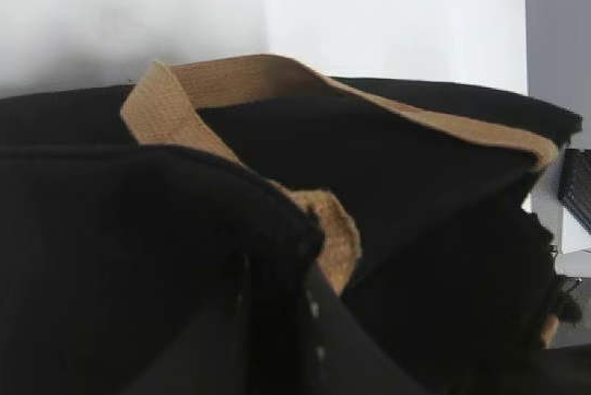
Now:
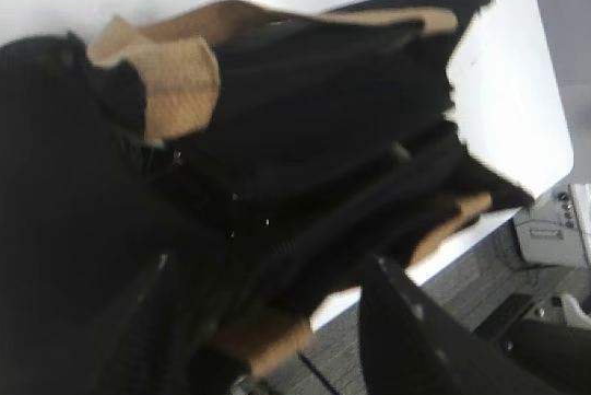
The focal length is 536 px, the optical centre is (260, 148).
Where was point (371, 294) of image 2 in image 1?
on the gripper
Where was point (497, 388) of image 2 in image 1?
on the gripper
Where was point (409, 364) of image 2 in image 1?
on the gripper
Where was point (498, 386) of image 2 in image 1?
on the gripper
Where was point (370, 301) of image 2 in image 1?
on the gripper
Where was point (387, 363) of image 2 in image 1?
on the gripper
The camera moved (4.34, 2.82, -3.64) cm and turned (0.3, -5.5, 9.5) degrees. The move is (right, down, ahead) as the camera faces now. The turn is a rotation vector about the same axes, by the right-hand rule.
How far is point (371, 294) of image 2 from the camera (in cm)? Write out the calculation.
Match in image 1: it moves with the camera, so can't triangulate
Estimated depth ≈ 10.8 cm
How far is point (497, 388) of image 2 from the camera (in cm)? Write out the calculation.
Match in image 1: it moves with the camera, so can't triangulate
Estimated depth ≈ 7.1 cm
